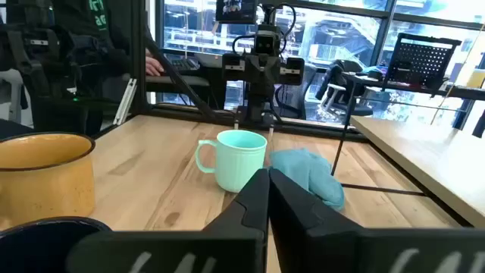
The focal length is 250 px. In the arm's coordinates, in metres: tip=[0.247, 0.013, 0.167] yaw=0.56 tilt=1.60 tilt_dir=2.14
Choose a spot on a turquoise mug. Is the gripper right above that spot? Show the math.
Turquoise mug: at (239, 158)
Spot straight below the gripper: below the picture
Gap right in the picture ≈ -0.011 m
Gap up in the picture ≈ 0.263 m
Picture right, in the arm's axes = (cos(yaw), sin(yaw)) = (cos(0.56), sin(0.56)) = (0.847, 0.531)
Picture up, in the arm's axes = (-sin(yaw), cos(yaw)) = (-0.531, 0.847)
Move = gap right * picture right + gap up * picture up = -0.011 * (0.847, 0.531) + 0.263 * (-0.531, 0.847) = (-0.149, 0.217) m
New position = tip + move = (0.247, 0.013) + (-0.149, 0.217) = (0.098, 0.230) m
Distance to move = sqrt((-0.149)^2 + 0.217^2) = 0.263 m
Lined up (within 0.02 m)? 0.263 >= 0.02, so no
